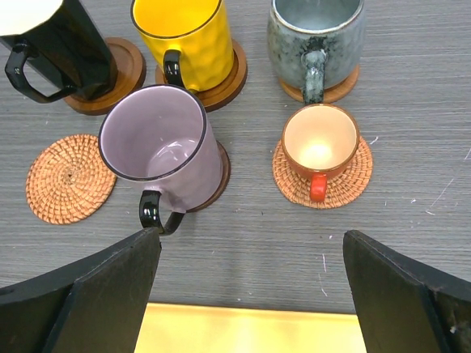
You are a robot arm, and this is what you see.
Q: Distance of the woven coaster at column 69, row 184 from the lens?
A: 13.7 inches
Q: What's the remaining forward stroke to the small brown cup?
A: 5.3 inches
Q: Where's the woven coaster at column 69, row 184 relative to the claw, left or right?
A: Left
